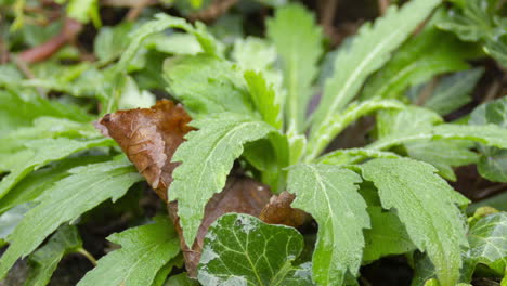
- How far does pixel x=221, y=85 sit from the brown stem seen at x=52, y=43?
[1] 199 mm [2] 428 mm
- 1
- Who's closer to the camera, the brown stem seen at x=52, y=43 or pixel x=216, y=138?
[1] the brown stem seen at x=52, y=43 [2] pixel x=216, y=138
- 2
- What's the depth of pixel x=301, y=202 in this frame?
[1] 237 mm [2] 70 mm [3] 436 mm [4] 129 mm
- 1
